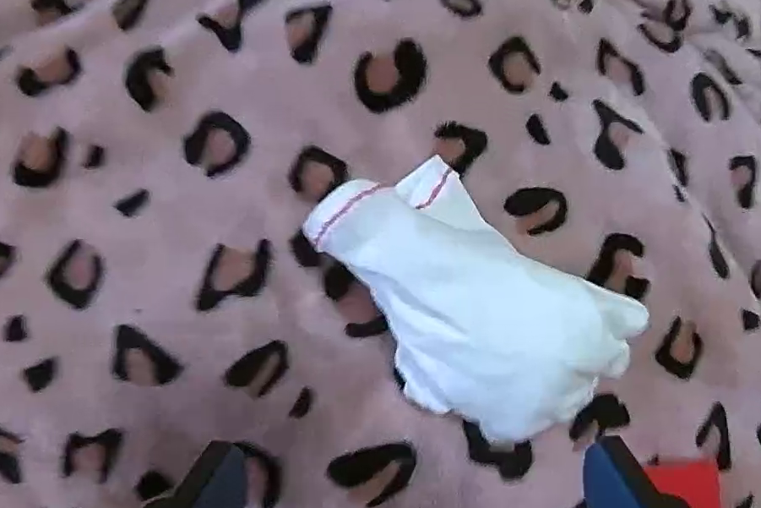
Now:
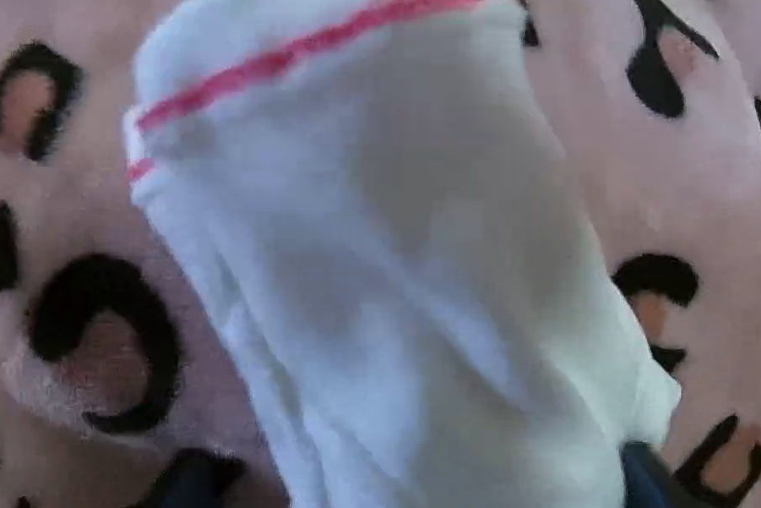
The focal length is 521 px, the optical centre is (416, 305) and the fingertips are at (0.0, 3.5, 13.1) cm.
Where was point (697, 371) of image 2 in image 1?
[656, 291]
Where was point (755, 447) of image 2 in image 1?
[693, 334]
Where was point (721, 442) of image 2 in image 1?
[676, 332]
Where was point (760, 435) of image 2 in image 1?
[695, 327]
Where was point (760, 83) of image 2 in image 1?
[672, 140]
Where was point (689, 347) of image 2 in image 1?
[648, 278]
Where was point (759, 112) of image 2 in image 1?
[671, 157]
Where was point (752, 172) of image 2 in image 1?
[666, 190]
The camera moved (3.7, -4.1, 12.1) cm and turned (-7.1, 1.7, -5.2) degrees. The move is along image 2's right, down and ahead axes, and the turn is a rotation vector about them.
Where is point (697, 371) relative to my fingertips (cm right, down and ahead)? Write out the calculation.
Match in image 1: (656, 291)
Lens distortion: large, but it mostly cancels out here
Without the rotation = (656, 291) rotated by (7.1, -1.7, 5.2) degrees = (643, 248)
Shift in y = 248 − 371 = -123 px
Pixels from centre = 248 − 305 = -57 px
Depth = (focal length × move down − pixels from centre × move ahead) / shift = (521 × (-4.1) − (-57) × 12.1) / (-123) = (-2136.1 − (-689.7)) / (-123) = -1446.4 / (-123) = 11.8 cm
Right of the camera ≈ 7.1 cm
Down from the camera ≈ 1.7 cm
From the fingertips = (right, down, depth) − fingertips = (7.1, 1.7, 11.8) − (0.0, 3.5, 13.1) = (7.1, -1.8, -1.3) cm
If I closed now, would that point be between the fingertips? no
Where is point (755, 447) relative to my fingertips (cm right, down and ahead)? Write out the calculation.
Match in image 1: (693, 334)
Lens distortion: too large to triangulate
Depth ≈ 11.7 cm
Right of the camera ≈ 9.3 cm
Down from the camera ≈ 3.9 cm
From the fingertips = (right, down, depth) − fingertips = (9.3, 3.9, 11.7) − (0.0, 3.5, 13.1) = (9.3, 0.4, -1.4) cm
If I closed now, would that point be between the fingertips? no
